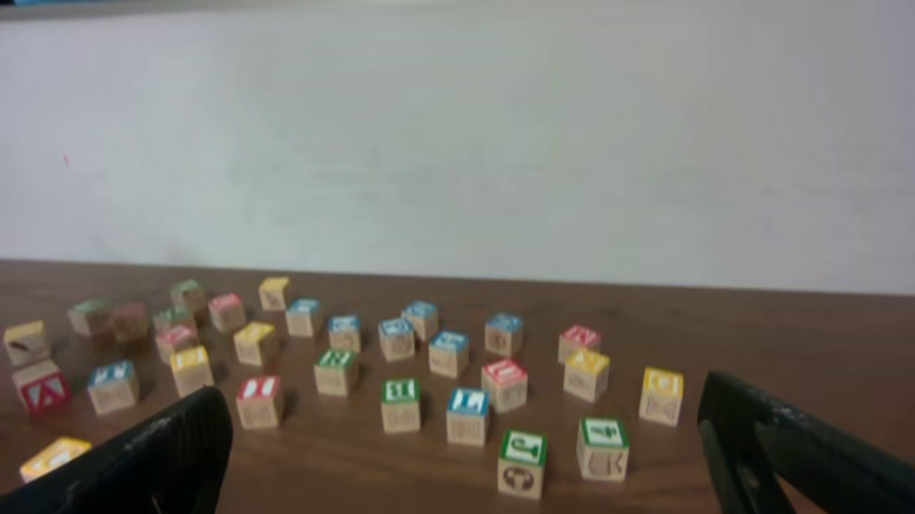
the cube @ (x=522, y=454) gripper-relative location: 2 inches to the right, 7 inches down, 6 inches forward
